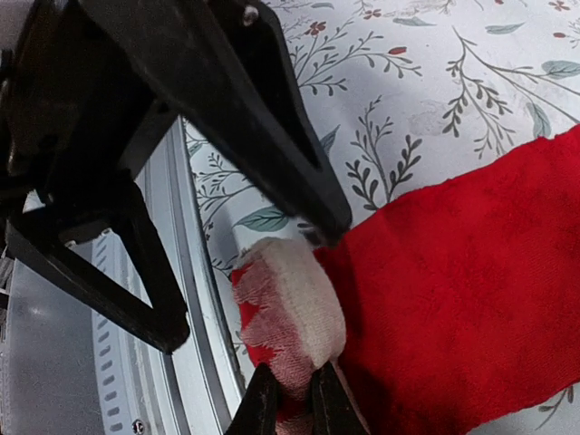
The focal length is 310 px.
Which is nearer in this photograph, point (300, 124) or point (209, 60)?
point (209, 60)

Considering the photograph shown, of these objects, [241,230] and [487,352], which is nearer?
[487,352]

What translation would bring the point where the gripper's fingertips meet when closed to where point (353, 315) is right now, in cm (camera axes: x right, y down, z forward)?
(2.1, -1.6, 1.4)

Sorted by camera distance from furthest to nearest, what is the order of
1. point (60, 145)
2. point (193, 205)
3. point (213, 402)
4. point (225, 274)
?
1. point (193, 205)
2. point (225, 274)
3. point (213, 402)
4. point (60, 145)

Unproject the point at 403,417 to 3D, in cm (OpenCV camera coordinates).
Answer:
(3.7, 6.6, 8.2)

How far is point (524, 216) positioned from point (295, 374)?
0.091 metres

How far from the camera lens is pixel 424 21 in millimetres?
156

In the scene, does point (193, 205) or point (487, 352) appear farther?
point (193, 205)

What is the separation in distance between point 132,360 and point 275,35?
0.186 metres

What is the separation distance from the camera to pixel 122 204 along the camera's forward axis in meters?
0.120

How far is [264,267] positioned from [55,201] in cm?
8.5

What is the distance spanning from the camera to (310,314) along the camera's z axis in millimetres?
84

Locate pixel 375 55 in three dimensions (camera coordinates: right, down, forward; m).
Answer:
(0.050, -0.095, 0.163)

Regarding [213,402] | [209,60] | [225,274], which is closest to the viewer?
[209,60]

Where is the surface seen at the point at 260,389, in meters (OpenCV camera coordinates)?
(-0.008, 0.045, 0.072)

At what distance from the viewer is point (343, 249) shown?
0.392 ft

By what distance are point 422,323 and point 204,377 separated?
104 millimetres

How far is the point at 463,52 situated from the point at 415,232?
109 mm

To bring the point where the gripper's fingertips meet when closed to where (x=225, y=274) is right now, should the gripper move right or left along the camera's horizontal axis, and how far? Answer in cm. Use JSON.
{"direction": "left", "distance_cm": 3.5}

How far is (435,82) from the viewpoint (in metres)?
0.135

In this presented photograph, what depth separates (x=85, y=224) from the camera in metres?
0.100

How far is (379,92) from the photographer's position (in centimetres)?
15.0

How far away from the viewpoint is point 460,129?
11.9 centimetres

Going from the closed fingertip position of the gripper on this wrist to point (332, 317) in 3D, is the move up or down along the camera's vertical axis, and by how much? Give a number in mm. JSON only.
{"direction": "up", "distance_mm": 22}

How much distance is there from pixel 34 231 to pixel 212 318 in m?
0.092

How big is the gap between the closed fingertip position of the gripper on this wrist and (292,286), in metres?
0.033

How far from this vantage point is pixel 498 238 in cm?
8.8
